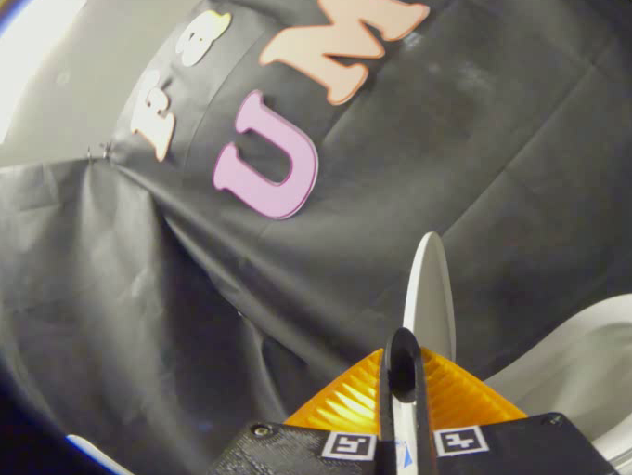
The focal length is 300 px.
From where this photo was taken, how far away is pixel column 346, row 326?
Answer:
It's 68.7 centimeters away.
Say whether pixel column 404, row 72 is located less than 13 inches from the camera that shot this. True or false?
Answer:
false
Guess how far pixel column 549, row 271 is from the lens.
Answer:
43.7 centimeters or so.
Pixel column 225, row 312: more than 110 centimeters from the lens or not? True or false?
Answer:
false
